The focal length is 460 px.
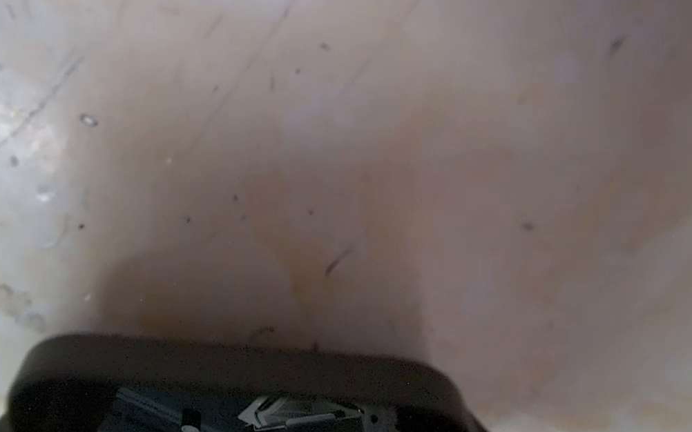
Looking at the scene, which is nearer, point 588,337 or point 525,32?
point 525,32

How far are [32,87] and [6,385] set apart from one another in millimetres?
62

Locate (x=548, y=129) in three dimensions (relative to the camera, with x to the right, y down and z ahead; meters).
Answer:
(0.031, -0.014, 0.084)

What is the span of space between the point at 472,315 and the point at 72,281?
0.076 m

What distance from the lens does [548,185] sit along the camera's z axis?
0.089 m

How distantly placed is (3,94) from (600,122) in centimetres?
9.5

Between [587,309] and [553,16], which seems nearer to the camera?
[553,16]

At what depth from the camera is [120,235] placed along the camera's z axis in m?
0.076

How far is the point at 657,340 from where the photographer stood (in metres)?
0.111

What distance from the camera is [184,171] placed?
7.3cm

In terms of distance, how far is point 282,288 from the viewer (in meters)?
0.088

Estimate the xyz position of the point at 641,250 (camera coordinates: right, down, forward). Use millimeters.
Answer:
(50, 5, 100)

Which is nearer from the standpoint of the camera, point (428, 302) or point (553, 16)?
point (553, 16)

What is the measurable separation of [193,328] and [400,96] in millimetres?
55

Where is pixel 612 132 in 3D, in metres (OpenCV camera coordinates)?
(0.041, -0.014, 0.087)

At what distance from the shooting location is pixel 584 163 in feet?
0.290

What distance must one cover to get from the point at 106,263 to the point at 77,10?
0.042m

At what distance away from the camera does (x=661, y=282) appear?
0.104 meters

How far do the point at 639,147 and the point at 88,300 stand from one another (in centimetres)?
9.8

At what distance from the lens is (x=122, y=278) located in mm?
80

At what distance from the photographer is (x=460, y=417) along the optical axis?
8.9cm
